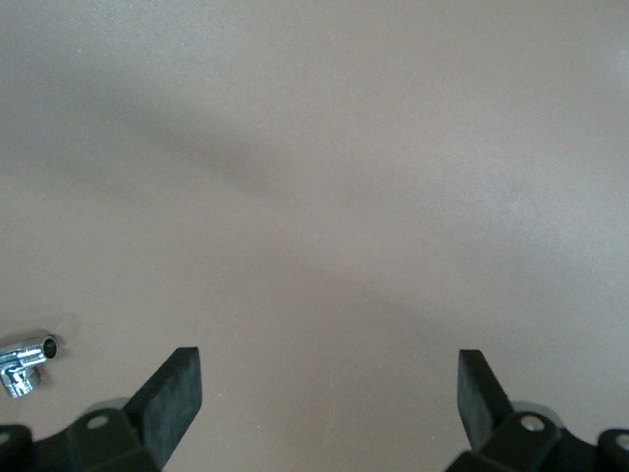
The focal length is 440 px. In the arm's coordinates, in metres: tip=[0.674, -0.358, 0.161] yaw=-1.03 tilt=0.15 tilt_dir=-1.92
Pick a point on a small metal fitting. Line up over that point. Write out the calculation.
Small metal fitting: pixel (14, 362)
Spot straight below the gripper: (321, 247)
Offset right in the image ≈ -0.218 m
Offset up in the image ≈ -0.067 m
Image right, in the arm's axes = (cos(yaw), sin(yaw)) = (cos(-1.03), sin(-1.03)) = (0.515, -0.857)
Image up, in the arm's axes = (-sin(yaw), cos(yaw)) = (0.857, 0.515)
Move = offset right × image right + offset up × image up = -0.218 × (0.515, -0.857) + (-0.067) × (0.857, 0.515) = (-0.170, 0.152) m
Target = tip + move = (0.674, -0.358) + (-0.170, 0.152) = (0.504, -0.206) m
Length of the move = √((-0.170)² + 0.152²) = 0.228 m
Lined up to begin with (within 0.02 m)? 0.228 ≥ 0.02, so no
